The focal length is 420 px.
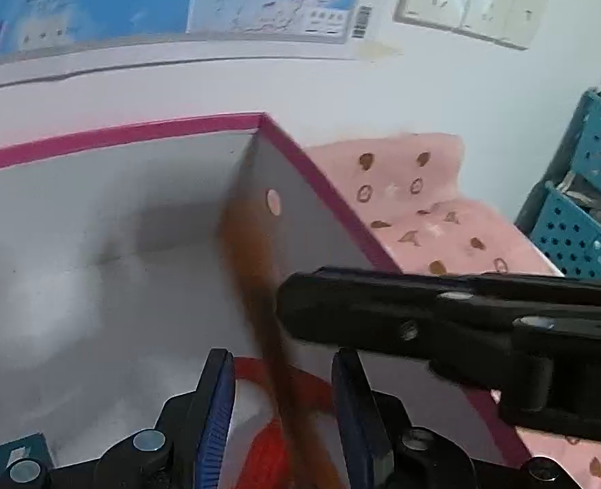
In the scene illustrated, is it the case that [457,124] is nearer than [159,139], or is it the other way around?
[159,139]

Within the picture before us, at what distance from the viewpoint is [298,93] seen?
1.047ft

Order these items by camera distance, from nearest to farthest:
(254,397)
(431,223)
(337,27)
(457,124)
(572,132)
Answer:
(254,397)
(337,27)
(431,223)
(457,124)
(572,132)

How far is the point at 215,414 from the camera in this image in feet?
0.294

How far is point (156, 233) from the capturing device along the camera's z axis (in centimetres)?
27.8

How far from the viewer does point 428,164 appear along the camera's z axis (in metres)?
0.431

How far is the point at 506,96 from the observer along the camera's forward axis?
0.488m

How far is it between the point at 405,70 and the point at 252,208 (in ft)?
0.670

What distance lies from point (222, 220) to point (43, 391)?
171 mm

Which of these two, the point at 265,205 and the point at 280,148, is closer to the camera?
the point at 280,148

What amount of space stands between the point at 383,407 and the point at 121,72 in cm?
23.9

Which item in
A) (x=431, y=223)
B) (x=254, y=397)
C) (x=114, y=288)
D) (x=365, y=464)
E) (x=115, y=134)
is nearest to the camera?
(x=365, y=464)

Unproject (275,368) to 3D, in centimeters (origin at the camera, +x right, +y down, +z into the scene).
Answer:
(-1.5, 7.4, 24.6)

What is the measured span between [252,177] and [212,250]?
0.064m

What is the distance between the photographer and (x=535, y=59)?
1.534 ft

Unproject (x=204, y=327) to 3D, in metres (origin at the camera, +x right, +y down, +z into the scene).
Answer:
(-0.061, 0.053, 0.259)

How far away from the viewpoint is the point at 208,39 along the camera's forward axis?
24.6 centimetres

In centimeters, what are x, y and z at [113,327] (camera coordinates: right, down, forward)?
(-11.6, 5.2, 24.1)

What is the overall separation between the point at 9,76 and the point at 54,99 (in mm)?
34

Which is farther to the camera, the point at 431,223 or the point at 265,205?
the point at 431,223

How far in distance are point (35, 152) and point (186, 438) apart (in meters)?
0.184

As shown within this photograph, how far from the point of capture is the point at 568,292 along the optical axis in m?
0.115

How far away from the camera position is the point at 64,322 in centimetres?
23.2
